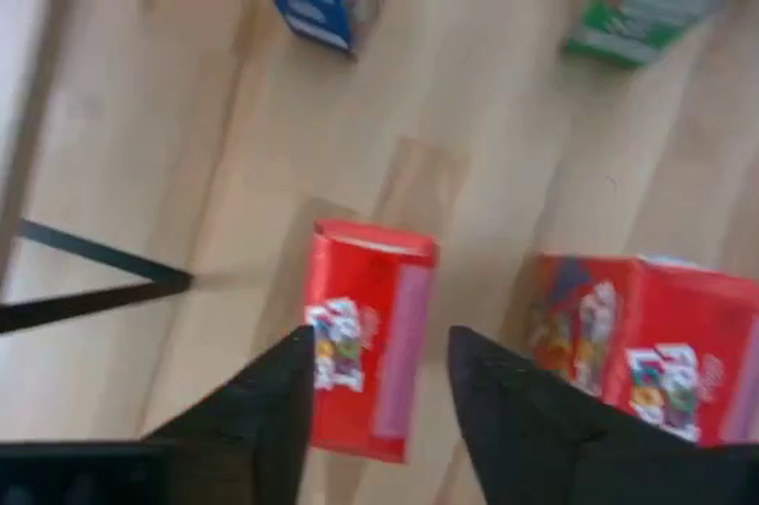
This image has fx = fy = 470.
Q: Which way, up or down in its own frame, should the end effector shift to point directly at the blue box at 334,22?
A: Up
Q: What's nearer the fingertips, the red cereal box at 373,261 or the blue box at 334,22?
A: The red cereal box
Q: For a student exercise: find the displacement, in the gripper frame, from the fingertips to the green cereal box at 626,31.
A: Right by 11.7 cm, up by 8.3 cm and forward by 13.4 cm
